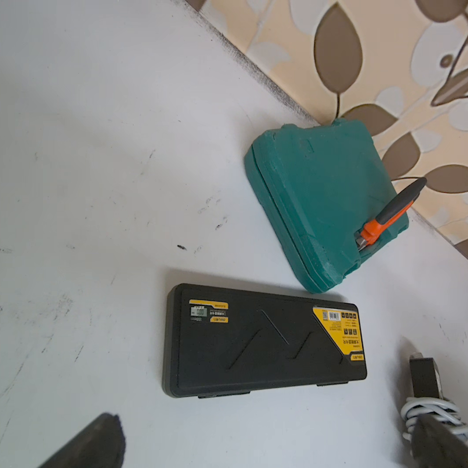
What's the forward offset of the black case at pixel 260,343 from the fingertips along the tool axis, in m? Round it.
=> About 0.16 metres, forward only.
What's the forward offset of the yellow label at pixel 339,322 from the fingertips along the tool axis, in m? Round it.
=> About 0.23 metres, forward only.
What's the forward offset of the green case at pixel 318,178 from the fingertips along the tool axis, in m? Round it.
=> About 0.31 metres, forward only.
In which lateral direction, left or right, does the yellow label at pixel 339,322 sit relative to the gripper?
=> Looks like right.
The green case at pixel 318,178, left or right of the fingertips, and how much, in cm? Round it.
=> Probably 6 centimetres to the right.
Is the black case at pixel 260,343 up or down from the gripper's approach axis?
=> To aim directly at the black case at pixel 260,343, the end effector must shift, in its own frame, down.
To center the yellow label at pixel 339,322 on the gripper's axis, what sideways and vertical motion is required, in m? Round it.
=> It's 0.09 metres to the right and 0.14 metres down.
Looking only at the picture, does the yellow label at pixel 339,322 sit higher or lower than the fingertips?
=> The yellow label at pixel 339,322 is higher in the picture.
